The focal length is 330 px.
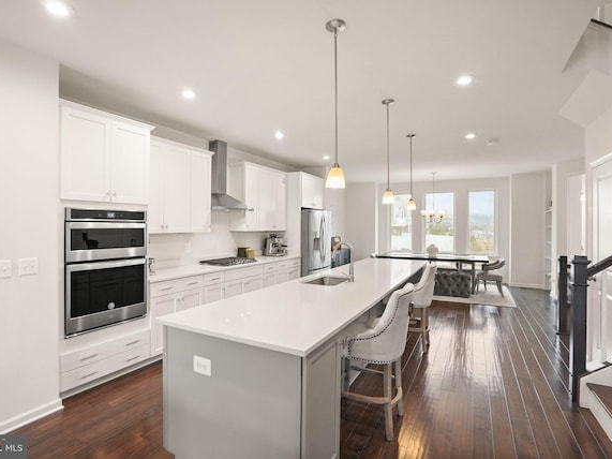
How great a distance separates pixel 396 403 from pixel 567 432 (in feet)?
3.68

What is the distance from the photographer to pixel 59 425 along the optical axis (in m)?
2.27

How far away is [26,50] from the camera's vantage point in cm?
225

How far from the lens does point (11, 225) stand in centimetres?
219

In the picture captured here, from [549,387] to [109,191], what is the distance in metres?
4.22

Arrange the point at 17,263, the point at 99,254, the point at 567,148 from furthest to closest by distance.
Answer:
the point at 567,148, the point at 99,254, the point at 17,263

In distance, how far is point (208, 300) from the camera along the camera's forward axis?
390 centimetres

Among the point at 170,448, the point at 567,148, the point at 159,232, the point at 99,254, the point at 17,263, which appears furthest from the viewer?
the point at 567,148

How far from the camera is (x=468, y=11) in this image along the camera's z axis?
6.33ft

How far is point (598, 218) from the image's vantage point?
341 cm

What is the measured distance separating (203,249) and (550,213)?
7.43 meters

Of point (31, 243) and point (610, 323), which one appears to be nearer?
point (31, 243)

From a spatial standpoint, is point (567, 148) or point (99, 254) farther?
point (567, 148)

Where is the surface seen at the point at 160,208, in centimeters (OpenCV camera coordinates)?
(-164, -24, 365)

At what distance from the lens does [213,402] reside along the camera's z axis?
1681 mm

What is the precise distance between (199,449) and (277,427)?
545 mm

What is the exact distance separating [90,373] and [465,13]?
3766 mm

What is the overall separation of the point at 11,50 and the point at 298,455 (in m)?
3.06

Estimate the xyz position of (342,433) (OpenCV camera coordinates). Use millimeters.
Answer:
(245, 1388, 2251)

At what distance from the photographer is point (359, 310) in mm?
2068

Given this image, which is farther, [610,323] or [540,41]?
[610,323]

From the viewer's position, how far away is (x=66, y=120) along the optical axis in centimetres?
255

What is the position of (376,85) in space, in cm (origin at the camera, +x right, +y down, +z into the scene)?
(62, -128, 295)
